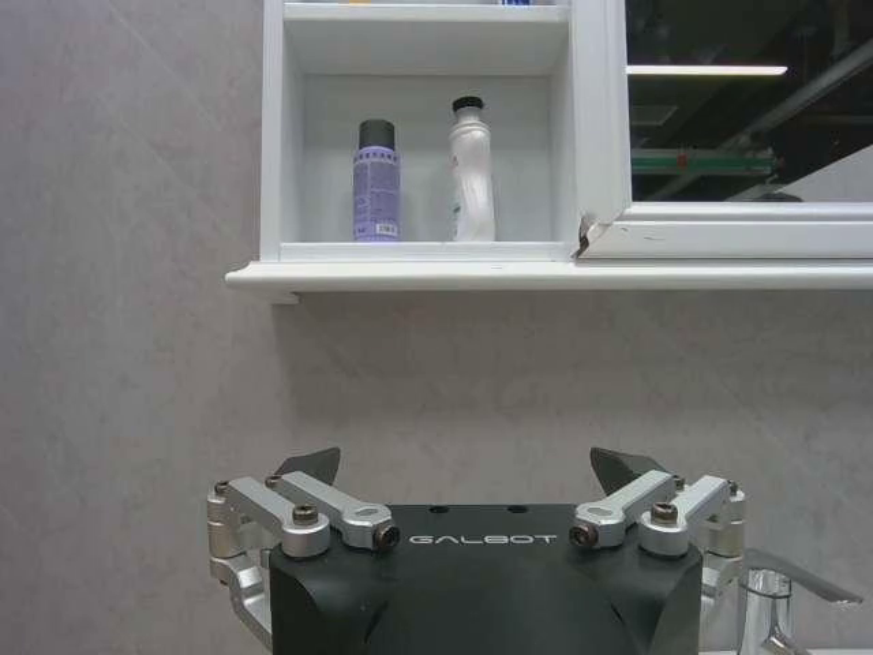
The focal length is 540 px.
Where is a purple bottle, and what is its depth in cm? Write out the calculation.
Location: (377, 163)
Opposite edges: (376, 119), (376, 240)
Size in the image = 240 − 119 = 121 px
Actual size ≈ 11.7 cm
Depth = focal length × actual size ÷ size in the image = 540 × 11.7 ÷ 121 = 52.2 cm
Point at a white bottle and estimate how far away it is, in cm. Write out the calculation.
Location: (471, 135)
Opposite edges: (453, 170), (489, 168)
Size in the image = √((489 − 453)² + (170 − 168)²) = 36 px
Actual size ≈ 3.5 cm
Depth = focal length × actual size ÷ size in the image = 540 × 3.5 ÷ 36 = 52.5 cm
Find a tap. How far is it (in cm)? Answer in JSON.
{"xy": [765, 592], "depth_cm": 46.4}
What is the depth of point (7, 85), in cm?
57.8
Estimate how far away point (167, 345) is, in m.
0.56
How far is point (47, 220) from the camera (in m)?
0.57
